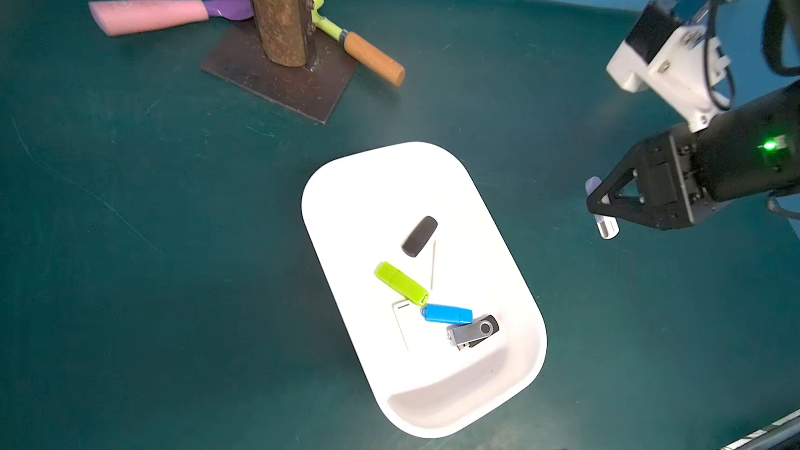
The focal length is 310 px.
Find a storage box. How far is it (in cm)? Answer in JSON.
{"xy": [309, 208], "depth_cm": 25.7}
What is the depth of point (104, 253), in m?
0.266
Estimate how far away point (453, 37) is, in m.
0.449
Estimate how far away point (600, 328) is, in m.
0.370
